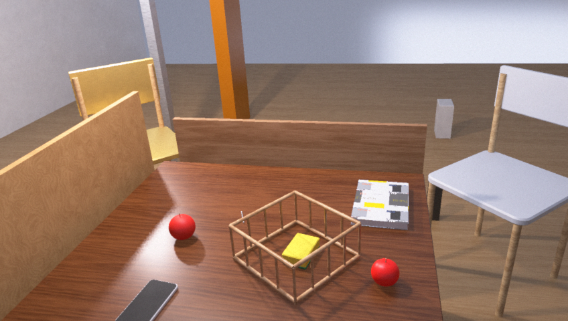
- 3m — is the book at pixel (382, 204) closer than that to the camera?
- yes
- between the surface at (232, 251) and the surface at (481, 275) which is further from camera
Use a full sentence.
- Of the surface at (232, 251) and the surface at (481, 275), the one with the larger depth is the surface at (481, 275).
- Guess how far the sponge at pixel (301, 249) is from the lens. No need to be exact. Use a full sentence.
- The sponge at pixel (301, 249) is at a depth of 1.0m.
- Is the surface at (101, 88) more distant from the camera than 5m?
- no
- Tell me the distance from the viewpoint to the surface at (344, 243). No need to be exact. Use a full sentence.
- Seen from the camera, the surface at (344, 243) lies at a depth of 1.0m.
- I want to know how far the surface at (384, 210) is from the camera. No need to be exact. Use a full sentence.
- Seen from the camera, the surface at (384, 210) lies at a depth of 1.2m.
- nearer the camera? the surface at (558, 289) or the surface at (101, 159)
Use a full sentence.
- Of the surface at (558, 289) and the surface at (101, 159), the camera is closer to the surface at (101, 159).
